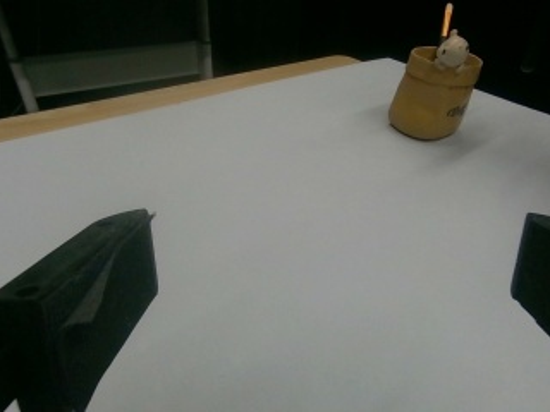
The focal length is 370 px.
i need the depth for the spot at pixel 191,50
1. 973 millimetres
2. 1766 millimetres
2
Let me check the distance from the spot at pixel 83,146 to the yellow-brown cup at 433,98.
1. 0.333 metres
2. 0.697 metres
1
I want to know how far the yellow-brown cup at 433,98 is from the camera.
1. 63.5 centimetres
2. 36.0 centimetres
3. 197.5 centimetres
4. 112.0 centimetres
2
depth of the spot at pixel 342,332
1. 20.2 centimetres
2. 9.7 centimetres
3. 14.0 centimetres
1
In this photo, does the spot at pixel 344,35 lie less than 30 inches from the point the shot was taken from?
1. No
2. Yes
1
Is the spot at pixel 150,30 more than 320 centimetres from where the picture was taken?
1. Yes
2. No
2
